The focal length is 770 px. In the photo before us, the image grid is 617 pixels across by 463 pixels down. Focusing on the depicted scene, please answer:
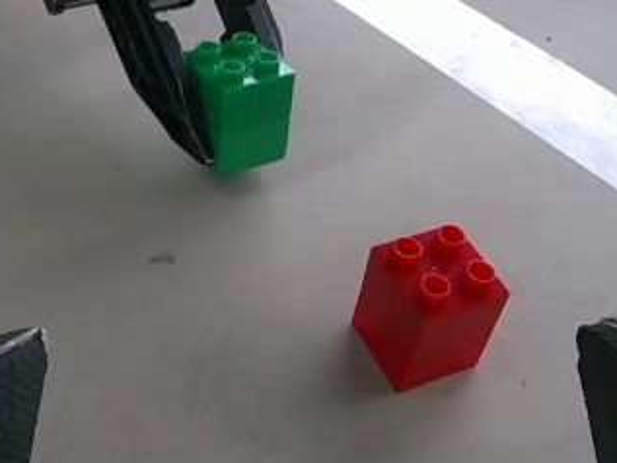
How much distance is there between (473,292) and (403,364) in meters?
0.030

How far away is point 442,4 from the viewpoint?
416 mm

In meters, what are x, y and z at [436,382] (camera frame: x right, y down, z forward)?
(0.040, 0.047, 0.239)

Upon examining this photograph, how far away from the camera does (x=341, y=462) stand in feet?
0.709

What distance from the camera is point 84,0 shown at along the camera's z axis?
28.5 centimetres

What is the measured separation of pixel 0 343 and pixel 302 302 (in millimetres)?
173

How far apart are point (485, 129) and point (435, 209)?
62mm

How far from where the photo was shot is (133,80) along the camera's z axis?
27.5 centimetres

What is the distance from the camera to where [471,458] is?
22.1 centimetres

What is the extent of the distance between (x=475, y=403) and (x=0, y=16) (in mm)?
283

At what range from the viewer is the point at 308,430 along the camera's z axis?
0.728ft

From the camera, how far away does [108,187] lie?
285mm

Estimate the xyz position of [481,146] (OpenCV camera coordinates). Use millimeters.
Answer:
(72, -35, 330)

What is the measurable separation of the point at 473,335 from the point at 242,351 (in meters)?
0.071

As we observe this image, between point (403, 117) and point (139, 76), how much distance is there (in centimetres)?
12.2

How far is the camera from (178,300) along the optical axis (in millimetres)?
251

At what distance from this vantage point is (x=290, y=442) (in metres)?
0.218

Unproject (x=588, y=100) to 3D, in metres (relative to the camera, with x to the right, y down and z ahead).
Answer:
(0.129, -0.060, 0.366)
